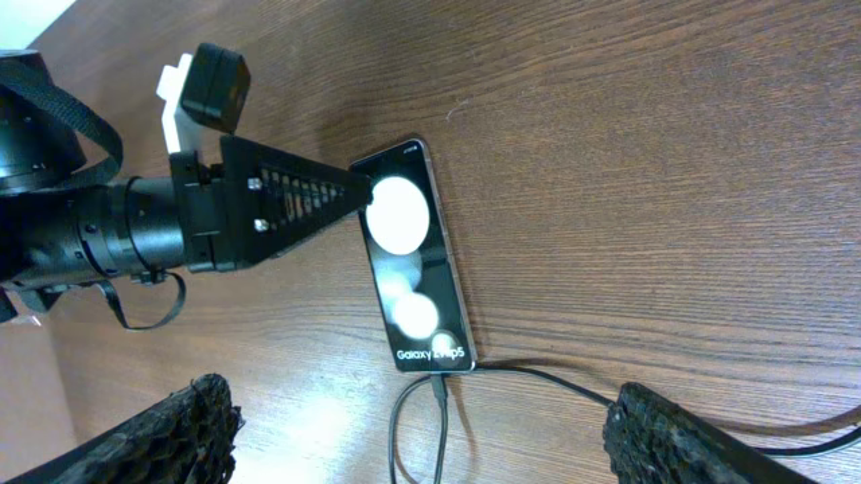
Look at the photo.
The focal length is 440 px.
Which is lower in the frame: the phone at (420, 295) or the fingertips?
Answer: In the frame, the fingertips appear lower than the phone at (420, 295).
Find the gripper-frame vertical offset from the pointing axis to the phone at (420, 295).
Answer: Shift 9.6 cm down.
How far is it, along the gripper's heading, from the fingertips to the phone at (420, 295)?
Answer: Still 20.0 cm.
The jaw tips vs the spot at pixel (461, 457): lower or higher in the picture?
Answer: In the picture, the jaw tips appear higher than the spot at pixel (461, 457).
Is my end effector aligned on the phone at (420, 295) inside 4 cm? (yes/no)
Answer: No
